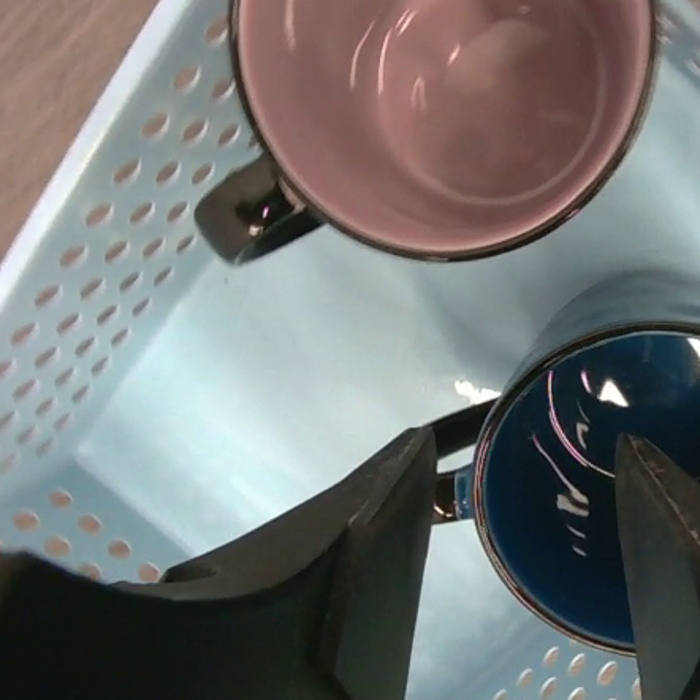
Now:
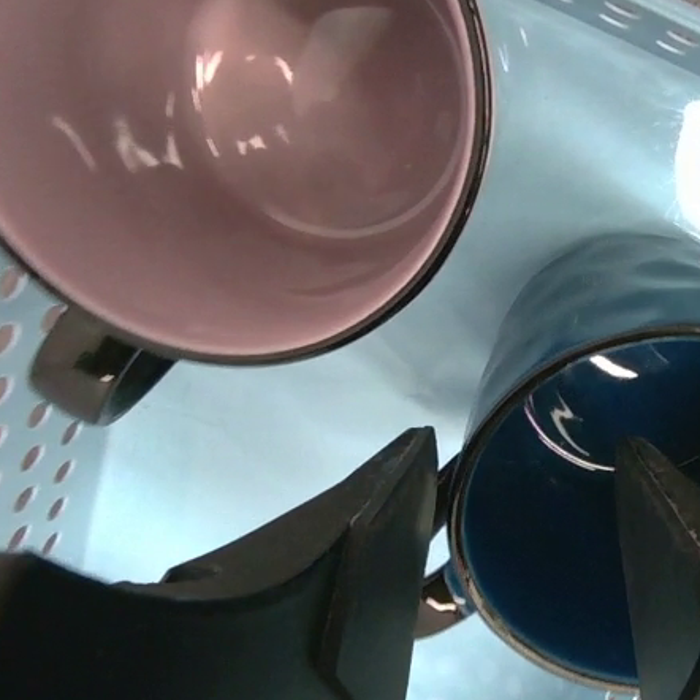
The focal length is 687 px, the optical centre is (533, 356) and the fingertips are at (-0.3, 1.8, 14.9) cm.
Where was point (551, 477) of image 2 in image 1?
[556, 467]
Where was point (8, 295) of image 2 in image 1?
[192, 139]
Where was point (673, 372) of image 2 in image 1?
[681, 404]
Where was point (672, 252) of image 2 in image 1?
out of view
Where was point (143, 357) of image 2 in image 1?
[299, 214]
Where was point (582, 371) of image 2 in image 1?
[608, 368]
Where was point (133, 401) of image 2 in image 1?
[257, 257]
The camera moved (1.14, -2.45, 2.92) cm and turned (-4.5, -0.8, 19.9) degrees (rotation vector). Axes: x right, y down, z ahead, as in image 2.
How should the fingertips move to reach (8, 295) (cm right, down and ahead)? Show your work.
Same point in image 1: (192, 139)
Lens distortion: small
With the camera's turn undone = (192, 139) rotated by (4.5, 0.8, -19.9) degrees = (133, 212)
Disparity in x = 133 - 8 = 125 px
Pixels from centre = 133 - 533 = -400 px
Depth = (focal length * move right - pixels from centre * move ahead) / disparity = (687 * 1.14 - (-400) * 2.92) / 125 = (783.18 - (-1168)) / 125 = 1951.18 / 125 = 15.6 cm
Right of the camera ~ -12.1 cm
Down from the camera ~ -1.4 cm
Offset = (right, down, depth) - fingertips = (-12.1, -1.4, 15.6) - (-0.3, 1.8, 14.9) = (-11.8, -3.2, 0.7) cm
Between the fingers? no
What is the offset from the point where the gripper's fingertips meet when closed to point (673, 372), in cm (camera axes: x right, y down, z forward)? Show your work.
Same point in image 1: (681, 404)
Lens distortion: small
With the camera's turn undone = (681, 404) rotated by (4.5, 0.8, -19.9) degrees = (689, 296)
Disparity in y = 296 - 372 = -76 px
Pixels from centre = 296 - 356 = -60 px
Depth = (focal length * move down - pixels from centre * move ahead) / disparity = (687 * (-2.45) - (-60) * 2.92) / (-76) = (-1683.15 - (-175.2)) / (-76) = -1507.95 / (-76) = 19.8 cm
Right of the camera = (x - centre x) * depth / focal length = (673 - 533) * 19.8 / 687 = 4.0 cm
Down from the camera = (y - centre y) * depth / focal length = (372 - 356) * 19.8 / 687 = 0.5 cm
Offset = (right, down, depth) - fingertips = (4.0, 0.5, 19.8) - (-0.3, 1.8, 14.9) = (4.3, -1.3, 4.9) cm
Between the fingers? no
